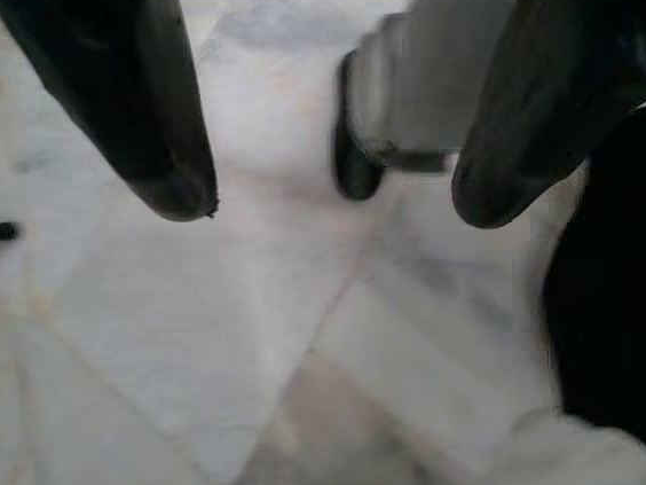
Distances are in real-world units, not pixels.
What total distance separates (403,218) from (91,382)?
46.2 cm

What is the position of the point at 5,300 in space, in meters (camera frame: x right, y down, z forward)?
(-0.407, 0.075, 0.585)

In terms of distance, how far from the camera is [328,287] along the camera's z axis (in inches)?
23.82

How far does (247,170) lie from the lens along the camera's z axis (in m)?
0.599

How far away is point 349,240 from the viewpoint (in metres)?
0.606

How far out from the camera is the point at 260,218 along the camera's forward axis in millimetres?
600

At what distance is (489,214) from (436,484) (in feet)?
2.060

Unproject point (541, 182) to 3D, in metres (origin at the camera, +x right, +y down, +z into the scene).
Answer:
(0.042, -0.011, 0.086)

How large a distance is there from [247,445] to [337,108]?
0.459m

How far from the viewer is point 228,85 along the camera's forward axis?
0.595 meters

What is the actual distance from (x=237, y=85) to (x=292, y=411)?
433 millimetres

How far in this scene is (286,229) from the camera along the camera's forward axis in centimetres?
60.1

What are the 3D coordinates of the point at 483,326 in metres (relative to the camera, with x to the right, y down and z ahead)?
(0.219, 0.114, 0.616)

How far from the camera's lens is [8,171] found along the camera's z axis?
23.04 inches

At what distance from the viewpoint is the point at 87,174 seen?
0.591 metres

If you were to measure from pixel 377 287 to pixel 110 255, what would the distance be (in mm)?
351

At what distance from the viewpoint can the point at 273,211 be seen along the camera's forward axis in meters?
0.600

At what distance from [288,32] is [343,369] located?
0.449m
